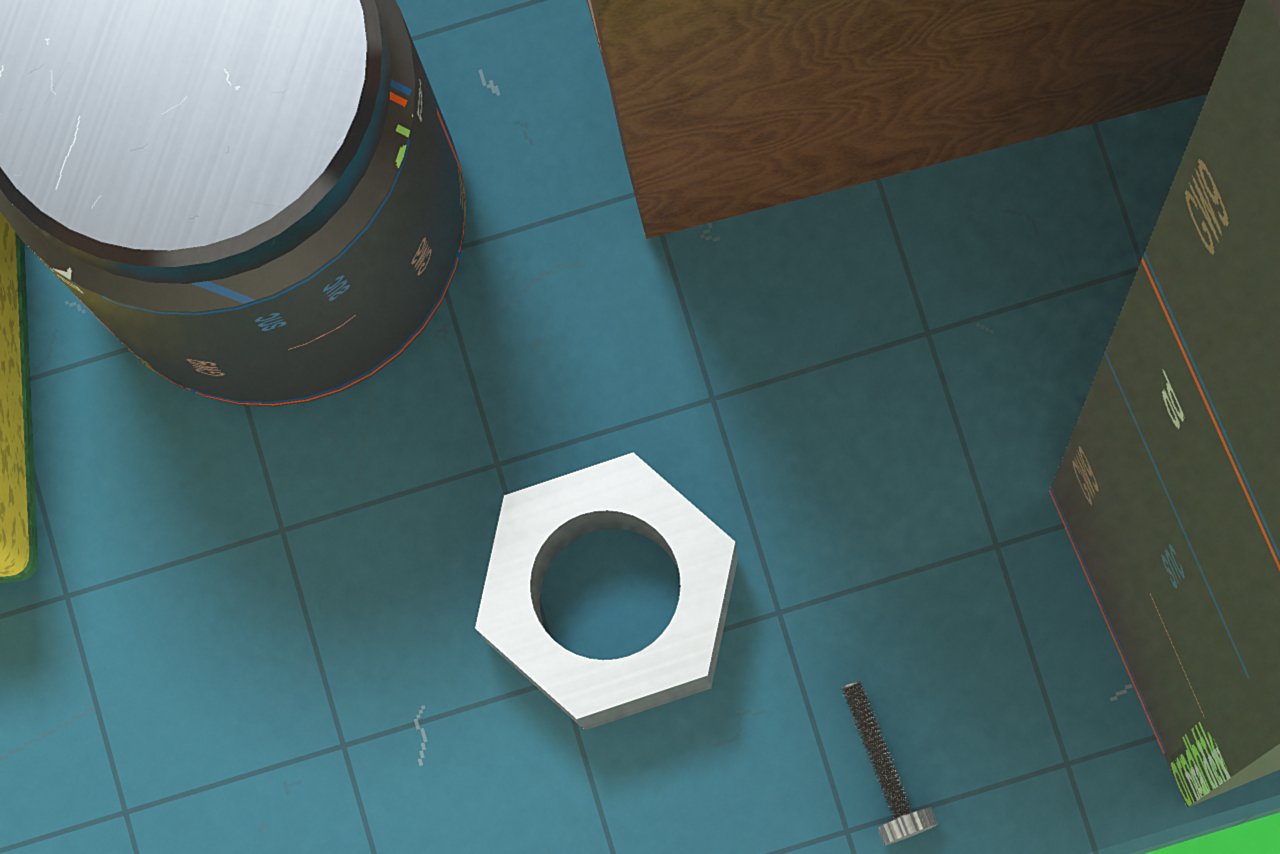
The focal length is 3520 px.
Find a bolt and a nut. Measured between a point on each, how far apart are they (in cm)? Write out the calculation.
Bolt: pixel (885, 772), depth ≈ 57.7 cm
Nut: pixel (574, 516), depth ≈ 57.3 cm
Gap across the image ≈ 6.6 cm
Depth gap = 57.7 - 57.3 = 0.4 cm
Total distance = √(gap across the image² + depth gap²) = √(6.6² + 0.4²) = 6.6 cm
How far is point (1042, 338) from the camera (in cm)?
59.5
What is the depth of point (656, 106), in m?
0.523
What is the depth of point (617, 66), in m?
0.498
